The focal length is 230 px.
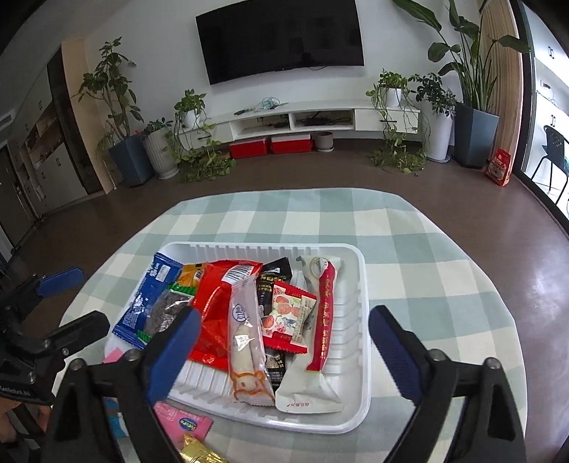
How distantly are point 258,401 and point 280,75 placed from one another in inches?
82.82

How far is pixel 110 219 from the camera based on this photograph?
165.1 centimetres

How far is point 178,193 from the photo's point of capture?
1675 millimetres

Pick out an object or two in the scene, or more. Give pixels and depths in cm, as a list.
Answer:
- white tray (361, 363): 15.0 cm
- red stick packet (326, 315): 17.6 cm
- red-and-white fruit candy packet (288, 315): 18.7 cm

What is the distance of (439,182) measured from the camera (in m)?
1.297

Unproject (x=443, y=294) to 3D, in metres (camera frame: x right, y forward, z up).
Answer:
(0.182, 0.206, -0.069)

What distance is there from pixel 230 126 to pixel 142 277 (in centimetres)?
173.2

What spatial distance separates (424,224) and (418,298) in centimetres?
13.5

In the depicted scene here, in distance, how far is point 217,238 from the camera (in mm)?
344

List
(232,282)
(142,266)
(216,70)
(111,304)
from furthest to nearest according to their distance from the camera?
(216,70) > (142,266) > (111,304) > (232,282)

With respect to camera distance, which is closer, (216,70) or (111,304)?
(111,304)

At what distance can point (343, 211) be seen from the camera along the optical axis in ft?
1.133

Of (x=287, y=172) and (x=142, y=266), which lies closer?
(x=142, y=266)

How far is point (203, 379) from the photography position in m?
0.175

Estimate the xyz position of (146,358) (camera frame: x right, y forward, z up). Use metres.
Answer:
(-0.049, 0.061, -0.044)

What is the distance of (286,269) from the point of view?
9.45 inches

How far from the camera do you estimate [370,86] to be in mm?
1571

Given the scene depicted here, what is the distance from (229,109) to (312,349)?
2176mm
